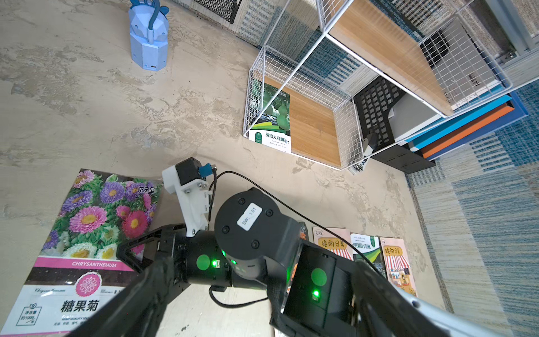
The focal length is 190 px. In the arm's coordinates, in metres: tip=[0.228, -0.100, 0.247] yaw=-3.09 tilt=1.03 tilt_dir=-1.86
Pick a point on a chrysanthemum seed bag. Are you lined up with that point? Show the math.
Chrysanthemum seed bag: at (87, 233)
Going straight down, the gripper lands at: (183, 268)
Offset right in the image: about -0.124 m
Offset up in the image: about 0.037 m
Image right, in the arm's axes = (cos(yaw), sin(yaw)) = (cos(-3.09), sin(-3.09)) = (-0.999, -0.052)
Image up, in the arm's axes = (-sin(yaw), cos(yaw)) = (0.052, -0.999)
Move = offset right * image right + offset up * image up = -0.124 * (-0.999, -0.052) + 0.037 * (0.052, -0.999) = (0.126, -0.031) m
Goal = tip + move = (0.228, -0.100) + (0.126, -0.031) = (0.354, -0.131) m
Length of the move = sqrt(0.126^2 + (-0.031)^2) = 0.130 m
Lined up (within 0.02 m)? 0.130 >= 0.02, so no
